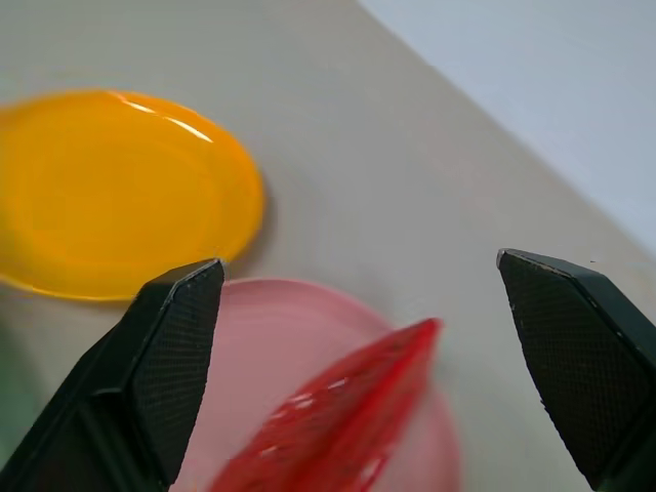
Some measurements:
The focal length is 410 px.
Between the spot at (162, 453) and the yellow plate at (104, 195), which is further from where the shot was taken? -> The yellow plate at (104, 195), it's more distant.
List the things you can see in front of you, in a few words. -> Yellow plate, pink plate, shiny red object, pale tabletop
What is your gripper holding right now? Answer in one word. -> Nothing
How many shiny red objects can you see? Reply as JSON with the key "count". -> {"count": 1}
